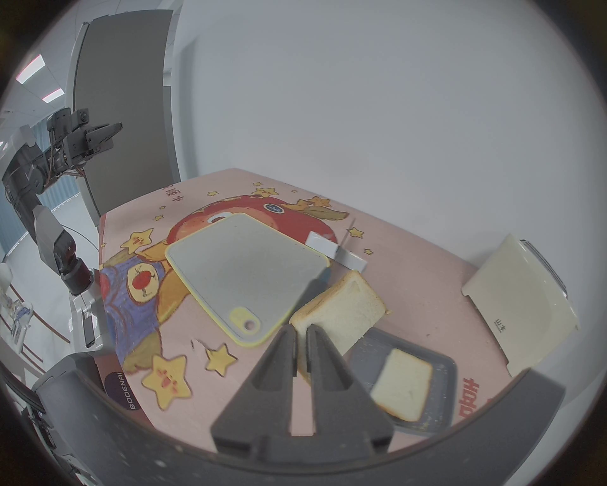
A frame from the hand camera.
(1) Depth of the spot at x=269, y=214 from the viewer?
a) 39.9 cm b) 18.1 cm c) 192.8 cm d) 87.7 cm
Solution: a) 39.9 cm
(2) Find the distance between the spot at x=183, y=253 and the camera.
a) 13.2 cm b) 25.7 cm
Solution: b) 25.7 cm
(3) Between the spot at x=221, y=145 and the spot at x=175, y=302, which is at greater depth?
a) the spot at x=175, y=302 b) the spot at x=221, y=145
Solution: b) the spot at x=221, y=145
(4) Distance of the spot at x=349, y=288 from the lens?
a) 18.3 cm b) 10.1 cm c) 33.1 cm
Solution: b) 10.1 cm
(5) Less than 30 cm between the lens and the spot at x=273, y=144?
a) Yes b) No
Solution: b) No
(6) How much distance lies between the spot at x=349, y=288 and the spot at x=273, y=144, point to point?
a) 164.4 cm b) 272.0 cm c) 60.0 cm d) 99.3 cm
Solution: c) 60.0 cm
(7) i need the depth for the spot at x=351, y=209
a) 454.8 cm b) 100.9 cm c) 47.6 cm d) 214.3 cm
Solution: c) 47.6 cm
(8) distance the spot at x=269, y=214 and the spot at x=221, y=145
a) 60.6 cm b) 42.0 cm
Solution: a) 60.6 cm
